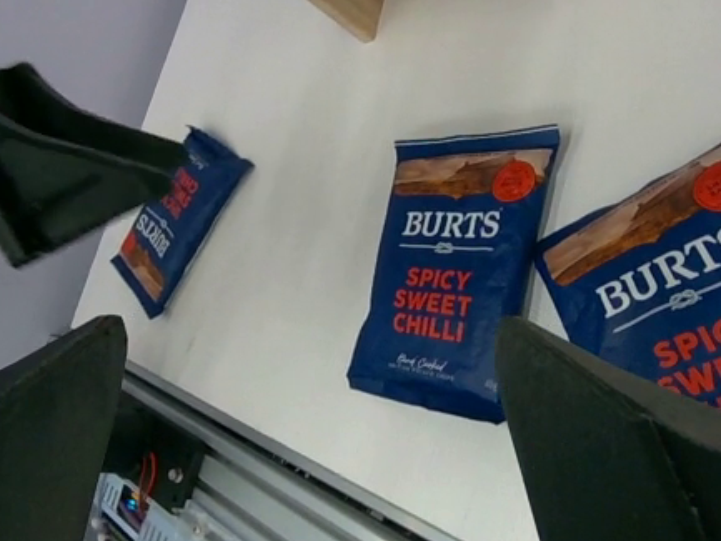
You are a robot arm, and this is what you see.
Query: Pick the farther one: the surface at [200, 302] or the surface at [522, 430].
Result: the surface at [200, 302]
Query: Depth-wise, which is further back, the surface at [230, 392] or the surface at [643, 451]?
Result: the surface at [230, 392]
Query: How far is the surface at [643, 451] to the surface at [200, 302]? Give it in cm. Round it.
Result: 62 centimetres
